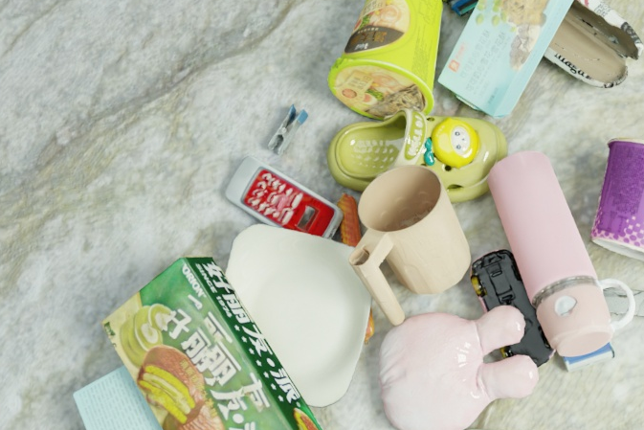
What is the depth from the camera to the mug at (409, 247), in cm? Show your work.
Edges: (372, 180), (444, 292)
True span across the view ≈ 12.7 cm
Apparent span = √((444 − 372)² + (292 − 180)²) = 133 px
Focal length ≈ 880 px
Depth = focal length × true span ÷ apparent span = 880 × 12.7 ÷ 133 = 84.0 cm
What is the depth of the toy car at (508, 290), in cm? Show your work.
Edges: (491, 251), (539, 366)
True span across the view ≈ 12.1 cm
Apparent span = √((539 − 491)² + (366 − 251)²) = 125 px
Depth = focal length × true span ÷ apparent span = 880 × 12.1 ÷ 125 = 85.2 cm
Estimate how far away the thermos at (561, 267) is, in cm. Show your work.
Edges: (508, 155), (606, 346)
True span across the view ≈ 20.1 cm
Apparent span = √((606 − 508)² + (346 − 155)²) = 215 px
Depth = focal length × true span ÷ apparent span = 880 × 20.1 ÷ 215 = 82.3 cm
